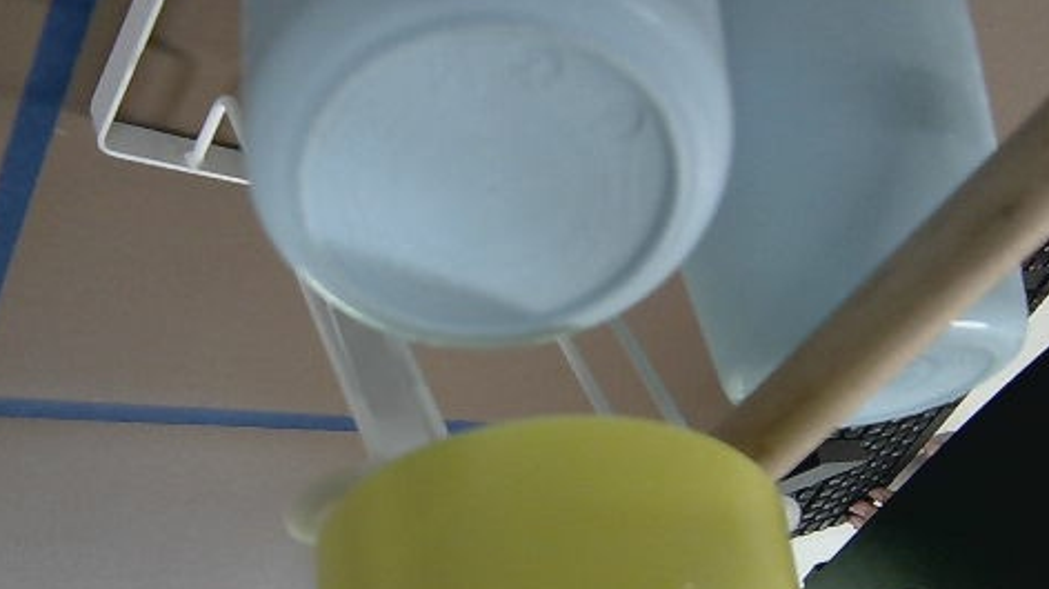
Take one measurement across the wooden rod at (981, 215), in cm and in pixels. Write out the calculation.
True size ≈ 1.2 cm
Opposite edges: (958, 192), (1022, 257)
Size in pixels = sqrt((1022 - 958)^2 + (257 - 192)^2) = 91 px
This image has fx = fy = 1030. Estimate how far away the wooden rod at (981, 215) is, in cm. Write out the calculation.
Distance from the camera = focal length * true size / size in pixels = 1030 * 1.2 / 91 = 13.6 cm
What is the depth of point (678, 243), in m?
0.126
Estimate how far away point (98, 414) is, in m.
0.367
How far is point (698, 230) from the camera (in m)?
0.126
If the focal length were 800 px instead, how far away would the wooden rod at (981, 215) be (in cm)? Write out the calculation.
Distance from the camera = focal length * true size / size in pixels = 800 * 1.2 / 91 = 10.5 cm
